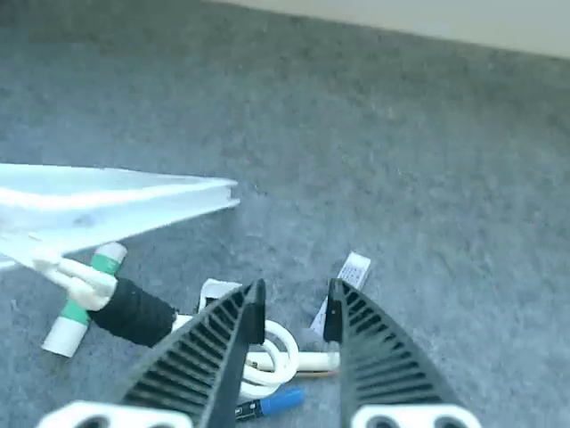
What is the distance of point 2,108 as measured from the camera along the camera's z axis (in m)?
0.415

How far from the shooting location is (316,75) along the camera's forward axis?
39.4 cm

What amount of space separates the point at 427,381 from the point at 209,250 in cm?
23.4

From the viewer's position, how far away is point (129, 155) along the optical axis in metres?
0.361

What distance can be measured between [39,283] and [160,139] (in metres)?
0.154

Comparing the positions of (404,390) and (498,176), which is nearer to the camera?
(404,390)

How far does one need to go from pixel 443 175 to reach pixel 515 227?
0.064m

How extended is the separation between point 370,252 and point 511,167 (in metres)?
0.135

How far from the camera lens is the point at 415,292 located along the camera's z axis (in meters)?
0.268

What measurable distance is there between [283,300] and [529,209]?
0.621 ft

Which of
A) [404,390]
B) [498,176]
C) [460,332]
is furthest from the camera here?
[498,176]

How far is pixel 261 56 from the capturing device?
0.418 m

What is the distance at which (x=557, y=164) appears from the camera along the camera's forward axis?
1.023 ft

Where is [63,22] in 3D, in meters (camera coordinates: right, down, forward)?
(-0.283, -0.234, 0.490)

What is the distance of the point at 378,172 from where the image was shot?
32.4cm

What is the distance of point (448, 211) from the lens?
0.979 feet

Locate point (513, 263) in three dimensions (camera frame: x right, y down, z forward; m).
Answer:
(0.147, 0.033, 0.272)

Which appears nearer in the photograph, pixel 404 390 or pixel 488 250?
pixel 404 390

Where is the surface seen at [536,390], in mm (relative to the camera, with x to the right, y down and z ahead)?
(139, 102, 231)

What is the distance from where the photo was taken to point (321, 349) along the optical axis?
255mm

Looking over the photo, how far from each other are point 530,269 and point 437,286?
63 millimetres

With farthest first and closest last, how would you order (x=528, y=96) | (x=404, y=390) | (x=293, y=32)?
(x=293, y=32)
(x=528, y=96)
(x=404, y=390)

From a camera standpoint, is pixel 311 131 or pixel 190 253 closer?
pixel 190 253
